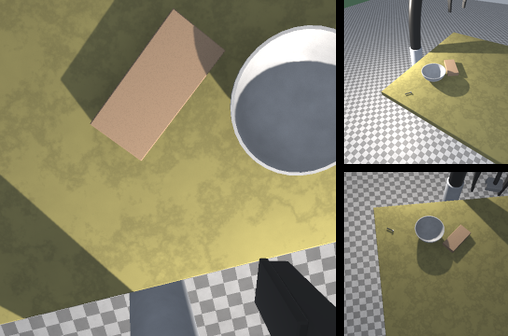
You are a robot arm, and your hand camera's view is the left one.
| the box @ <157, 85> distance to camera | 395 mm |
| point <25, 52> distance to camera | 395 mm |
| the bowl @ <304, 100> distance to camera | 432 mm |
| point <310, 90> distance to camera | 429 mm |
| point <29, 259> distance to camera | 448 mm |
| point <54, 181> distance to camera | 429 mm |
